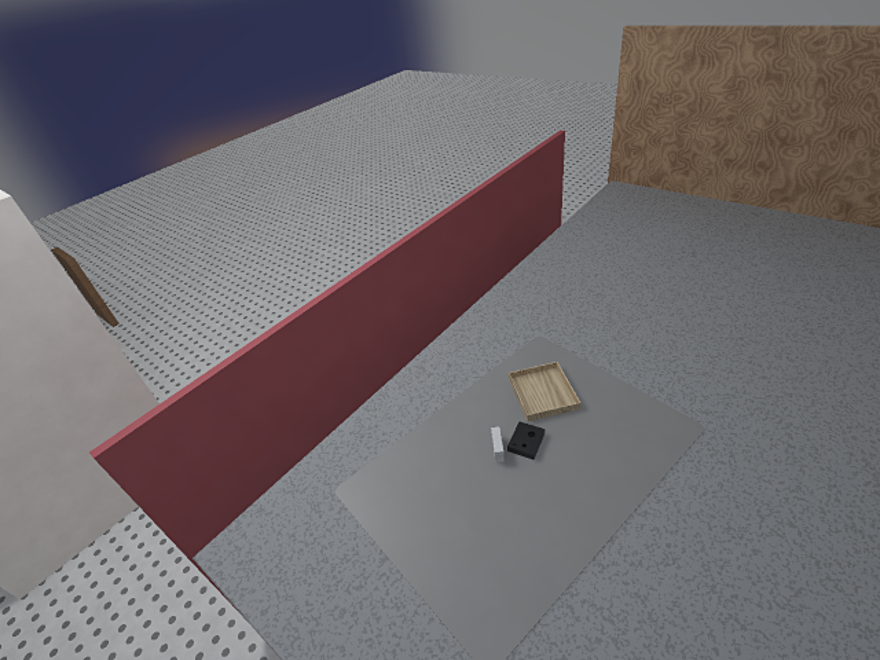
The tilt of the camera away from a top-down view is 50°.
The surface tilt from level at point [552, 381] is 0°.
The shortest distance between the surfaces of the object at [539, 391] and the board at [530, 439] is 1.5 centimeters.
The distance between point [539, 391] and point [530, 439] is 12.9 centimeters.
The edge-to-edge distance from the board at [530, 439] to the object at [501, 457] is 0.8 centimeters.
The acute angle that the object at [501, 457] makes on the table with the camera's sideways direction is 88°.
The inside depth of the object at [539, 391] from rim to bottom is 1.5 centimeters.
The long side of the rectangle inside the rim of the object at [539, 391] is 11.3 centimeters.
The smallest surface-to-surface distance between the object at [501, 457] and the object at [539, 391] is 6.1 centimeters.
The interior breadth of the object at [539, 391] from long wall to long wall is 10.0 centimeters.
